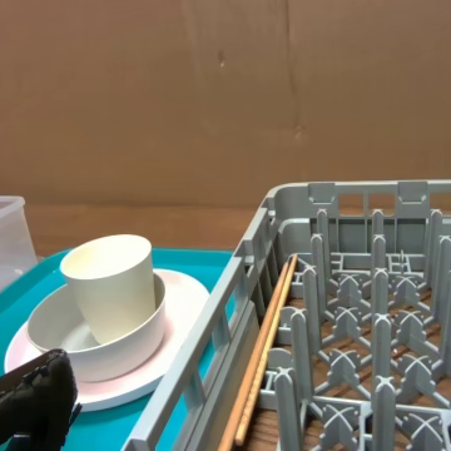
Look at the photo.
If I want to set a napkin beside the grey-green cup at (109, 287) on the side facing the thin wooden stick at (268, 345), which side of the grey-green cup at (109, 287) is that in the image, right or left? -> Right.
From the camera's view, if a tape measure were pulled out from the gripper to reach the grey-green cup at (109, 287), which way would it extend, right or left? -> Left.
